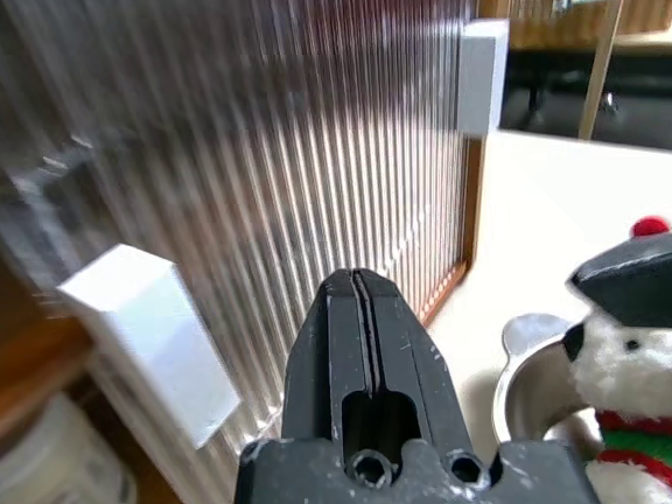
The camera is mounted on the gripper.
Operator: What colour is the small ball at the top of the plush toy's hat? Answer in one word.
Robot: Red
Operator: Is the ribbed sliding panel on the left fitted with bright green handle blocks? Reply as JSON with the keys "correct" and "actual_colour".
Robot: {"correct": false, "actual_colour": "white"}
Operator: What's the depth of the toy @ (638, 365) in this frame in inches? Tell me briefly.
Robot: The toy @ (638, 365) sits about 7.2 inches away.
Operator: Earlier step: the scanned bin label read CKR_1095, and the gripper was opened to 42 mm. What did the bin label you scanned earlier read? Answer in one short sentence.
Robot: The bin label read CKR_1095.
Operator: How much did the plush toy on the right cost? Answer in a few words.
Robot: Can't tell from the photo.
